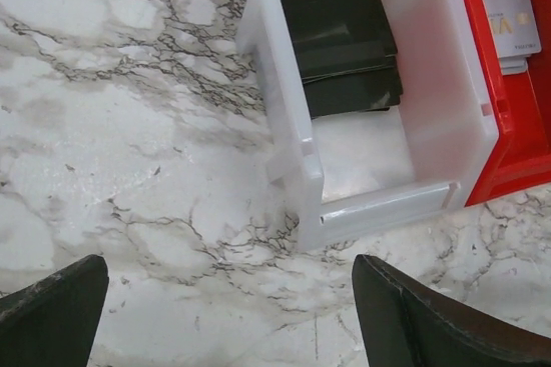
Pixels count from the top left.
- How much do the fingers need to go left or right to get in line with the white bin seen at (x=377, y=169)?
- right: 9.9cm
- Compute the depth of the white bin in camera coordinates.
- 31.6cm
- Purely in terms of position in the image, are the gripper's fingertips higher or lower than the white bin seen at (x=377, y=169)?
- lower
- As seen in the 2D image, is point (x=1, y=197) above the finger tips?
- yes
